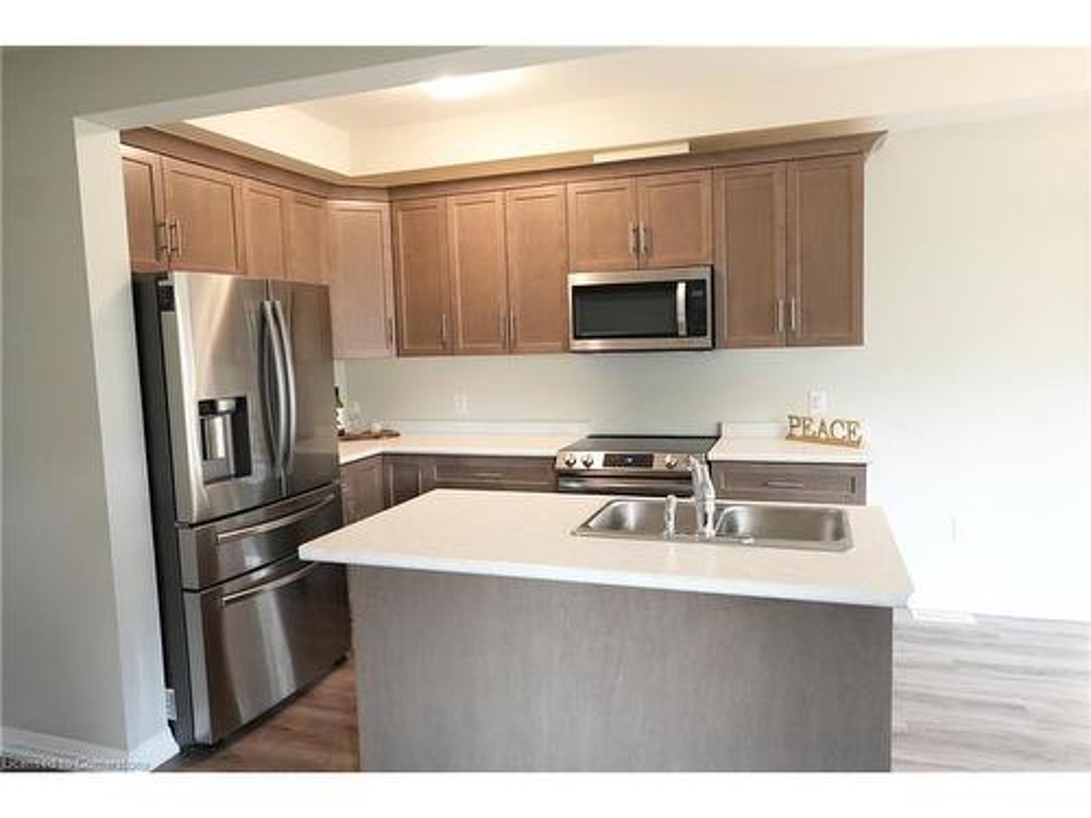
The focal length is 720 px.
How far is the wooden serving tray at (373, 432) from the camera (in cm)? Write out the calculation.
Edge pixels: (338, 435), (399, 432)
Actual size ≈ 36.6 cm
Size in the image = √((399 − 338)² + (435 − 432)²) = 61 px
Distance from the camera = focal length × actual size ÷ size in the image = 720 × 36.6 ÷ 61 = 432.0 cm
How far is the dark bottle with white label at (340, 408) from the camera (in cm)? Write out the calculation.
Edge pixels: (338, 385), (340, 436)
Actual size ≈ 32.2 cm
Size in the image = √((340 − 338)² + (436 − 385)²) = 51 px
Distance from the camera = focal length × actual size ÷ size in the image = 720 × 32.2 ÷ 51 = 454.6 cm
